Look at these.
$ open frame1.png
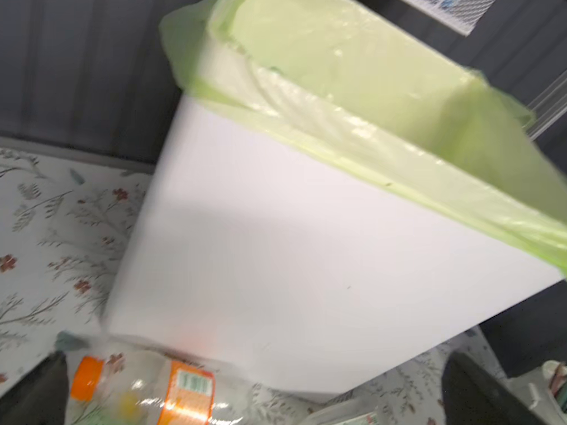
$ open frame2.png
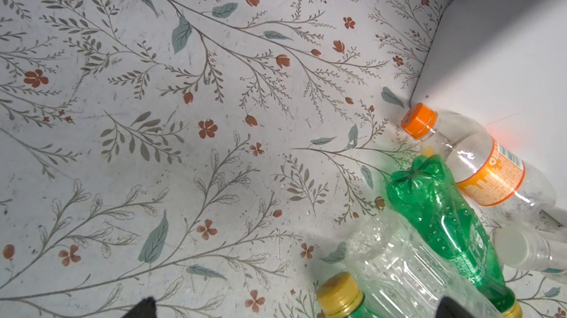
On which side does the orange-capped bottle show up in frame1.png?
Left
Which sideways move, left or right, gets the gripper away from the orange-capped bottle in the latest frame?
Left
